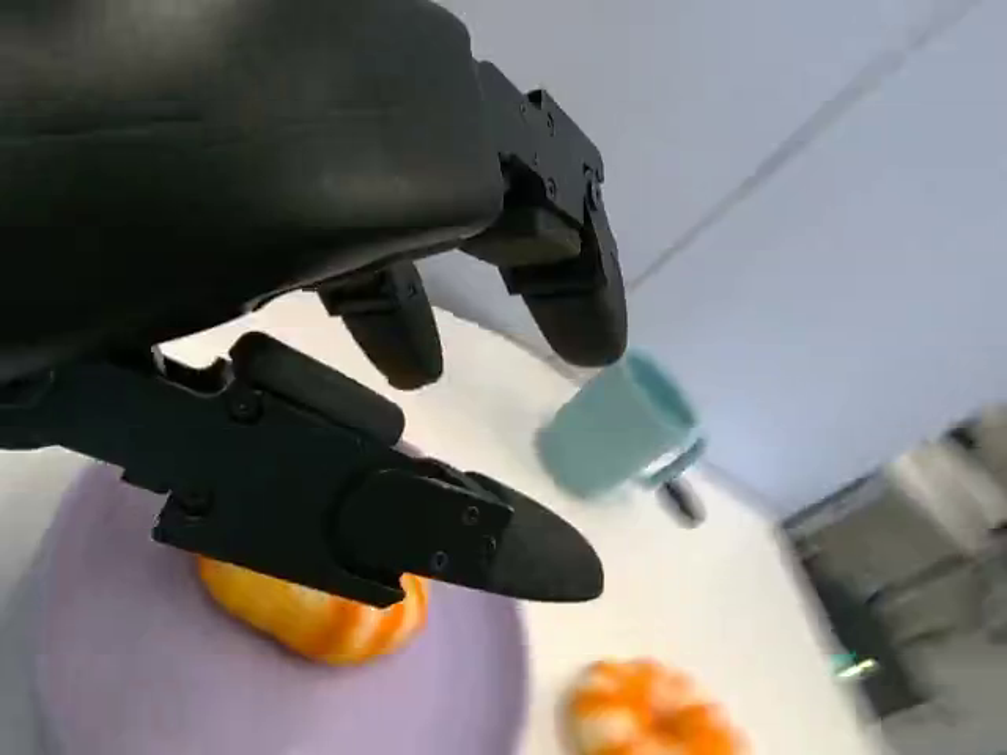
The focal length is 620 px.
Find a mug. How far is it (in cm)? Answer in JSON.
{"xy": [627, 428], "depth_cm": 41.9}
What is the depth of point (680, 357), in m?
0.562
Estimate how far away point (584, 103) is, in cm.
40.5
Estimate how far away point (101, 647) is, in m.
0.190
